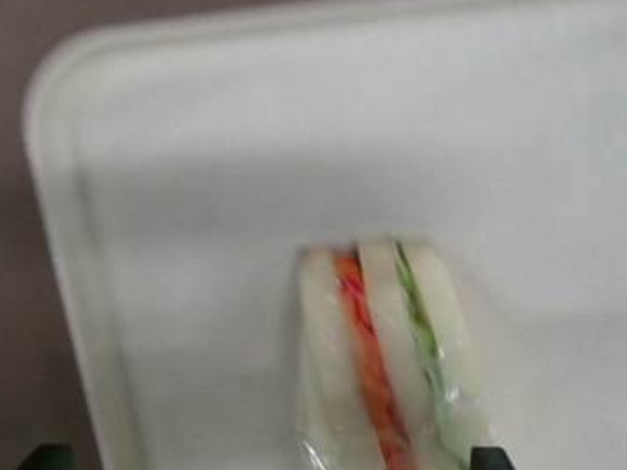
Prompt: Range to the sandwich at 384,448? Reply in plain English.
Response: It's about 0.191 m away.

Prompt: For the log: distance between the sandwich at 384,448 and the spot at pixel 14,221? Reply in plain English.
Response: Straight line: 0.151 m.

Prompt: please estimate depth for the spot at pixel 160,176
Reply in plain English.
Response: Roughly 0.230 m.

